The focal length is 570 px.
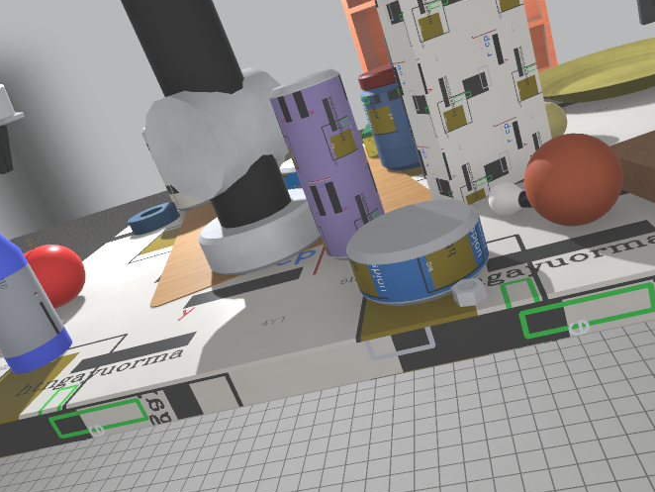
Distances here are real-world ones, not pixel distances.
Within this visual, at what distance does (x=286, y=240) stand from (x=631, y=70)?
491mm

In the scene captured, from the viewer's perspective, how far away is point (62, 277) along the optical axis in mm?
549

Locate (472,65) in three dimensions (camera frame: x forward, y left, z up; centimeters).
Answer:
(42.2, -10.9, 13.6)

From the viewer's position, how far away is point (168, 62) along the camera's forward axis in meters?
0.437

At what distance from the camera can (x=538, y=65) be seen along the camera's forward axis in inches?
78.03

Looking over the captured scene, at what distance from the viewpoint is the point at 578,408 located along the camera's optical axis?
114.4cm

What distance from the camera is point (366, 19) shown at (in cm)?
207.5

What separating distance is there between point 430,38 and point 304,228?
17.8 centimetres

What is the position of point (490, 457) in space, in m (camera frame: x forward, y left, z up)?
(1.107, -0.319, -0.415)

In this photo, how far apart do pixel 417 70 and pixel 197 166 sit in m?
0.185

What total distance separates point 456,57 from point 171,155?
0.776ft

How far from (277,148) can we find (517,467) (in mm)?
861

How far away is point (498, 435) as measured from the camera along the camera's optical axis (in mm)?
1154

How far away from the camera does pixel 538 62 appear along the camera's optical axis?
197.8cm

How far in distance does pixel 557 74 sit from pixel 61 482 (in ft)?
5.106

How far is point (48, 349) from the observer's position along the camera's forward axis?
443 mm

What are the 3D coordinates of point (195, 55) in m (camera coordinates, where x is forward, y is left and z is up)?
(0.434, 0.101, 0.145)

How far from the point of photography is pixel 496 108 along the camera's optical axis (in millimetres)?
436
